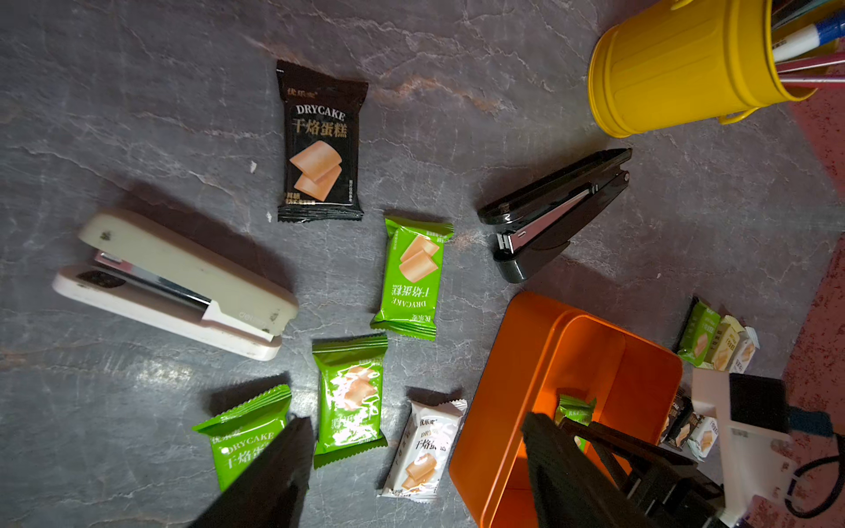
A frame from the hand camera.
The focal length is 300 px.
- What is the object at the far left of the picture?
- A stapler
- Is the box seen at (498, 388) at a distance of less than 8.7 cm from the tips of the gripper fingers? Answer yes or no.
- no
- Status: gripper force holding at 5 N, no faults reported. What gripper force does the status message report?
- 5 N
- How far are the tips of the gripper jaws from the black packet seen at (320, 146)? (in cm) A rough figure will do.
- 16 cm
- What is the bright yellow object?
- A bucket-shaped pen holder
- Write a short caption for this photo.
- Packaged snack cakes and office supplies are spread over a grey marbled surface beneath a gripper.
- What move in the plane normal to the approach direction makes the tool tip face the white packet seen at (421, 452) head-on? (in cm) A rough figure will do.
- right: 0 cm and down: 15 cm
